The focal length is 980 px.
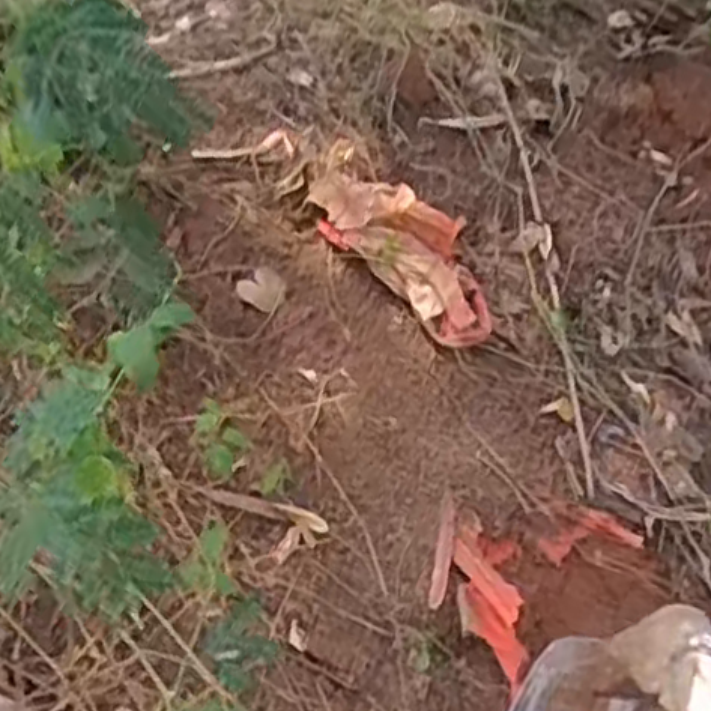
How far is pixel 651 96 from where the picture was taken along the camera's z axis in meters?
1.996

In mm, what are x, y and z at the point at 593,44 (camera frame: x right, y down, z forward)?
(512, -670, 2129)

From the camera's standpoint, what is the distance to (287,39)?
6.693 ft

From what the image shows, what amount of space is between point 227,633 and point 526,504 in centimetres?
45.4

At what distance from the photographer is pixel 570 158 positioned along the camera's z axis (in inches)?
72.63

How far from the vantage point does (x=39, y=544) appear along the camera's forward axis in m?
1.093

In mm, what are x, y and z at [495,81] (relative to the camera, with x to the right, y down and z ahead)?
(272, -531, 1922)

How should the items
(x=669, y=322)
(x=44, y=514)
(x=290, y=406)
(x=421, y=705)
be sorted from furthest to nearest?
(x=669, y=322), (x=290, y=406), (x=421, y=705), (x=44, y=514)

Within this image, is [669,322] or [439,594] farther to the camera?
[669,322]

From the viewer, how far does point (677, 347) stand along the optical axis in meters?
1.572

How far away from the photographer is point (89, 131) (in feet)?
2.617

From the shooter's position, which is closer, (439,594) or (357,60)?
(439,594)

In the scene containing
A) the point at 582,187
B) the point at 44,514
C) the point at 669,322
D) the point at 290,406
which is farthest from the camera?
the point at 582,187

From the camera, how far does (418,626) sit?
1.246 meters

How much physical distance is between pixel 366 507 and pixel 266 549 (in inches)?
5.93

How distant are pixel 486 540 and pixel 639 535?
23.3 cm

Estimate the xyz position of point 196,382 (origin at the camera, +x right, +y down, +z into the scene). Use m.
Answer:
(-0.223, 0.038, 1.385)

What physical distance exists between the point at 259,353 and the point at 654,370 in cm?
61.7

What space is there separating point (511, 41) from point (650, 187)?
511mm

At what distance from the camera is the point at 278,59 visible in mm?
1951

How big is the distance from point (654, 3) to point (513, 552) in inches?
63.57

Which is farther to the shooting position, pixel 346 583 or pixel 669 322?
pixel 669 322

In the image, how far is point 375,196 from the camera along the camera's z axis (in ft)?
5.142
